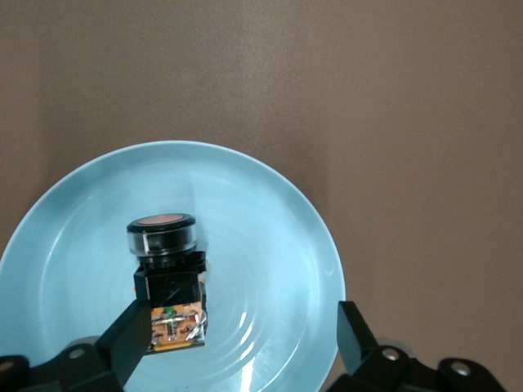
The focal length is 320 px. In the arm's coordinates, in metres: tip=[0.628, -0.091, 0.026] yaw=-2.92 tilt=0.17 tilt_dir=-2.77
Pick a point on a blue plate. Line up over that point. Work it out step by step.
Blue plate: at (274, 285)
Spot straight below the gripper: (239, 300)
Offset right in the picture ≈ 0.022 m
Offset up in the picture ≈ 0.007 m
Picture right, in the arm's axes = (cos(yaw), sin(yaw)) = (cos(-2.92), sin(-2.92)) = (-0.976, -0.220)
Picture up, in the arm's axes = (-sin(yaw), cos(yaw)) = (0.220, -0.976)
Move = offset right × picture right + offset up × picture up = 0.022 × (-0.976, -0.220) + 0.007 × (0.220, -0.976) = (-0.020, -0.012) m
New position = tip + move = (0.628, -0.091) + (-0.020, -0.012) = (0.608, -0.103) m
Distance to move = √((-0.020)² + (-0.012)²) = 0.023 m
Lined up to begin with (within 0.02 m)? 0.023 ≥ 0.02, so no
